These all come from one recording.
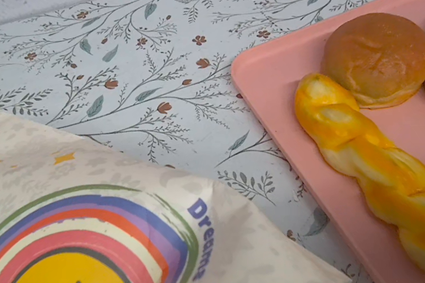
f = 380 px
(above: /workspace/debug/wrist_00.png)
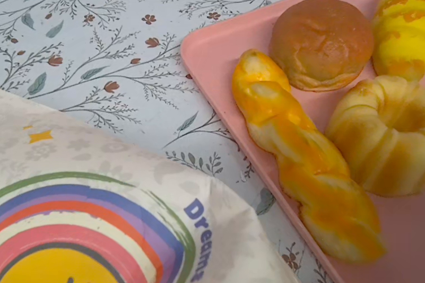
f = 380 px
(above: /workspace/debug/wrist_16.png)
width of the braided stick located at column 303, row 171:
5 centimetres
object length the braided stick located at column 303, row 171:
19 centimetres
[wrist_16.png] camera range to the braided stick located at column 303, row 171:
29 centimetres
